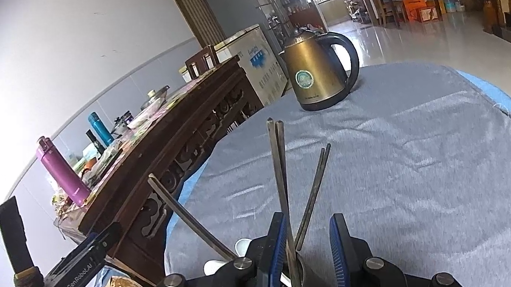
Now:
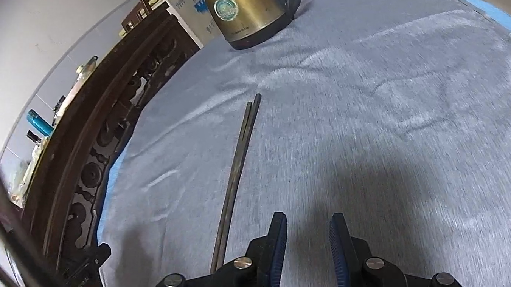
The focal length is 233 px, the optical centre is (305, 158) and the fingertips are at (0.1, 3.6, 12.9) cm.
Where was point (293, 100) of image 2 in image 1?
[353, 149]
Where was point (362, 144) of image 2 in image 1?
[394, 174]
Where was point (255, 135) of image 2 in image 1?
[327, 169]
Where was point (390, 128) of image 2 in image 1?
[409, 166]
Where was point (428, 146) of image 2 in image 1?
[429, 175]
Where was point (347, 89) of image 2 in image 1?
[386, 145]
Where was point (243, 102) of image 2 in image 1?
[318, 147]
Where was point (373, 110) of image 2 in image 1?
[401, 156]
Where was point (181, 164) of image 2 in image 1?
[267, 183]
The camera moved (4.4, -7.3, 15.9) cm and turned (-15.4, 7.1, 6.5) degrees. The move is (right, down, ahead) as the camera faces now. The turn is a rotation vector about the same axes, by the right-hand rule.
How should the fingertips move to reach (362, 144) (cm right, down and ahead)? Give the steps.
Match in image 1: (394, 174)
Lens distortion: small
Without the rotation = (394, 174) rotated by (15.4, -7.1, -6.5) degrees = (361, 103)
Disparity in y = 103 - 144 = -41 px
Pixels from centre = 103 - 158 = -55 px
Depth = (focal length * move down - pixels from centre * move ahead) / disparity = (233 * (-7.3) - (-55) * 15.9) / (-41) = (-1700.9 - (-874.5)) / (-41) = -826.4 / (-41) = 20.2 cm
Right of the camera: about 5.1 cm
Down from the camera: about -1.3 cm
From the fingertips = (right, down, depth) - fingertips = (5.1, -1.3, 20.2) - (0.1, 3.6, 12.9) = (5.0, -4.9, 7.3) cm
Between the fingers? no
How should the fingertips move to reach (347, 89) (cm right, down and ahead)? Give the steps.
Match in image 1: (386, 145)
Lens distortion: too large to triangulate
Depth: about 25.3 cm
Right of the camera: about 4.8 cm
Down from the camera: about -7.8 cm
From the fingertips = (right, down, depth) - fingertips = (4.8, -7.8, 25.3) - (0.1, 3.6, 12.9) = (4.7, -11.4, 12.4) cm
Between the fingers? no
